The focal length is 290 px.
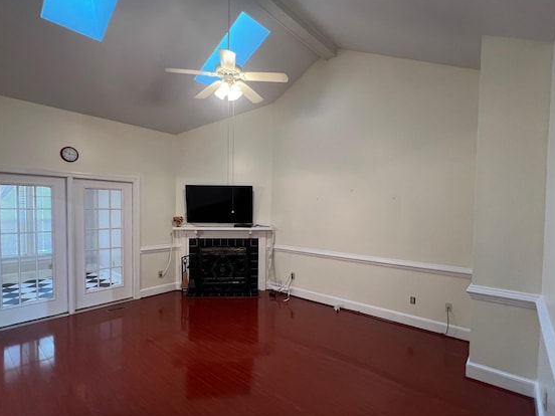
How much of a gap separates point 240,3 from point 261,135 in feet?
7.14

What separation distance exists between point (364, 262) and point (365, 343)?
3.65 feet

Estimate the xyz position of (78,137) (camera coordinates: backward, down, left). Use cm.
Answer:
(-397, -96, 271)

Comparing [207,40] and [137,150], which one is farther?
[137,150]

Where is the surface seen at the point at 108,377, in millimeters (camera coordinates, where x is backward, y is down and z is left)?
(-2442, 1467, 1468)

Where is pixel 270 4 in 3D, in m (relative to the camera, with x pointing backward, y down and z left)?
(-3.09, -2.07, 0.07)

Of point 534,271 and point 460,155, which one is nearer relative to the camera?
point 534,271

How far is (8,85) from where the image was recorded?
3225 mm

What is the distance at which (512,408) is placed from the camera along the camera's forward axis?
2185 millimetres

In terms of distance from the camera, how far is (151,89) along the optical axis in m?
3.86

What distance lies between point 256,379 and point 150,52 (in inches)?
139

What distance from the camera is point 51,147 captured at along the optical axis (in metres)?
3.73

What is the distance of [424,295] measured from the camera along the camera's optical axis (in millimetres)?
3526

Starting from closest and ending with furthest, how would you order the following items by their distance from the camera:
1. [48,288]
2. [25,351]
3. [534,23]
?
1. [534,23]
2. [25,351]
3. [48,288]

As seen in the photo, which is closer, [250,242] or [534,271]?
[534,271]

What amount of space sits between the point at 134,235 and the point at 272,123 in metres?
2.93

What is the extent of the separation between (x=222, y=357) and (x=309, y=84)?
3.97 m

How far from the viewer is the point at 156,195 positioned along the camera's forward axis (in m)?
4.84

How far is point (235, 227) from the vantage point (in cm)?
486

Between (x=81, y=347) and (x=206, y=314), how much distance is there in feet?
4.85

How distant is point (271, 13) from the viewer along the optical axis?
3.24m

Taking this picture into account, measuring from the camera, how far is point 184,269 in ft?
16.1

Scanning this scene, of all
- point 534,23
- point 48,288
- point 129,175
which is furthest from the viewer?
point 129,175
